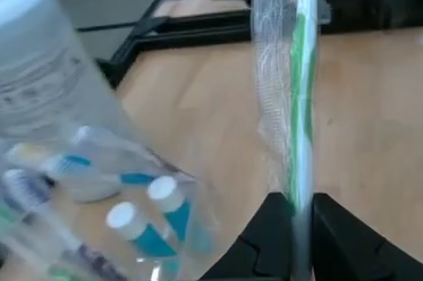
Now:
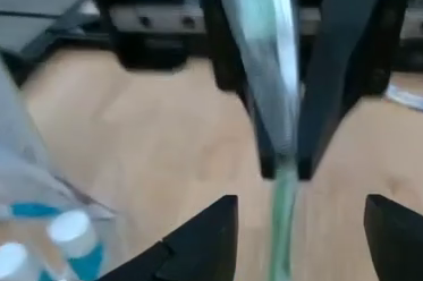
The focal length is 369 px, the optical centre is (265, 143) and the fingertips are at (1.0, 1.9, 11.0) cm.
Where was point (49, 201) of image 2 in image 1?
[146, 170]
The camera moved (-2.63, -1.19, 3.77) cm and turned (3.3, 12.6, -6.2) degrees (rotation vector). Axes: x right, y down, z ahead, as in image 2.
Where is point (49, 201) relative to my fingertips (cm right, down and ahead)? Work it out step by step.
In image 1: (146, 170)
Lens distortion: small
Without the rotation = (146, 170) rotated by (-3.3, -12.6, 6.2) degrees = (43, 176)
Disparity in y = 176 - 201 = -25 px
Pixels from centre = 176 - 143 = 33 px
Depth = (focal length * move down - pixels from centre * move ahead) / disparity = (369 * (-1.19) - 33 * 3.77) / (-25) = (-439.11 - 124.41) / (-25) = -563.52 / (-25) = 22.5 cm
Right of the camera ≈ -13.4 cm
Down from the camera ≈ 3.6 cm
Offset = (right, down, depth) - fingertips = (-13.4, 3.6, 22.5) - (1.0, 1.9, 11.0) = (-14.4, 1.7, 11.5) cm
If I closed now, would that point be between the fingertips? no
